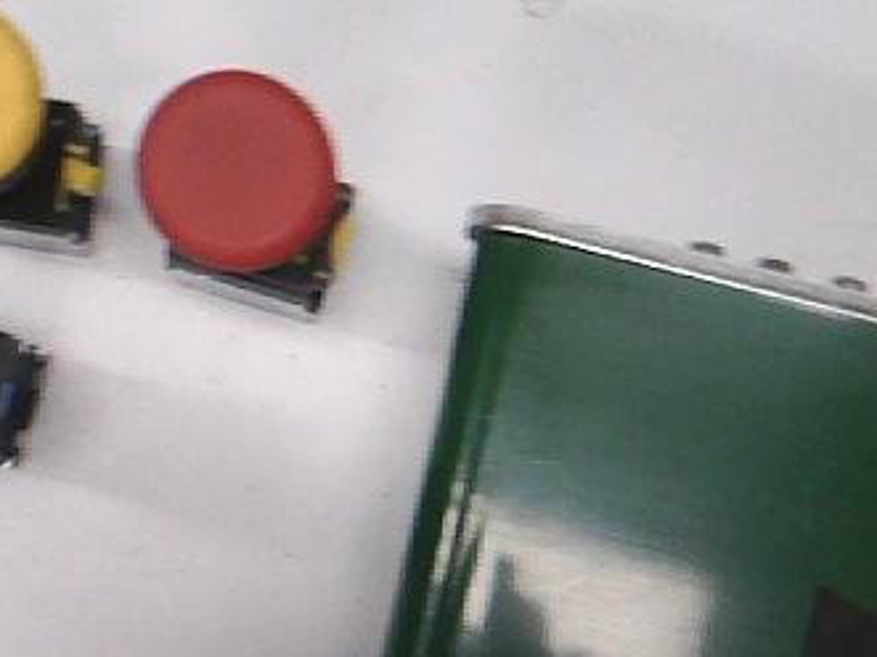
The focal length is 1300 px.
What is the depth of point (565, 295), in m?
0.248
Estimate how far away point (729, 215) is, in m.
0.320
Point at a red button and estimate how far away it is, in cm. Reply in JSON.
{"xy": [239, 160], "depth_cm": 24.7}
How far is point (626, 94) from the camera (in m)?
0.323
